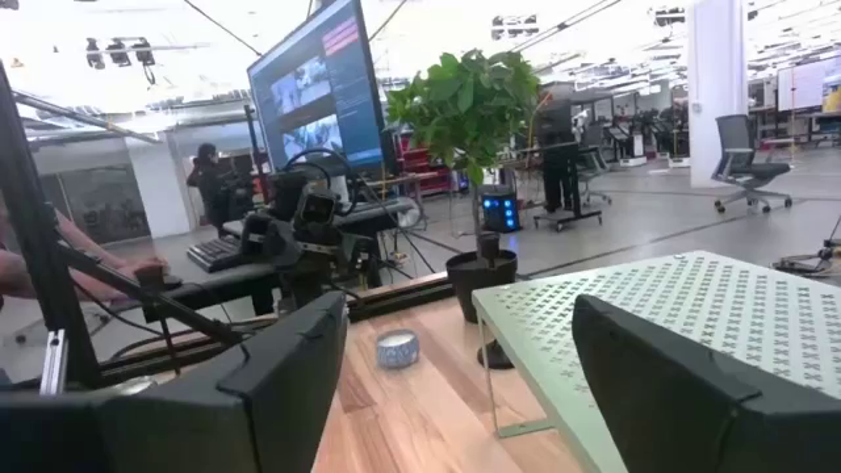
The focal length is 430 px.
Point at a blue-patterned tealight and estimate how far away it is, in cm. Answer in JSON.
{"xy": [398, 347], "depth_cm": 58.8}
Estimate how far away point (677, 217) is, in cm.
454.3
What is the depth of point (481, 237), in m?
0.722
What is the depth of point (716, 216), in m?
4.363
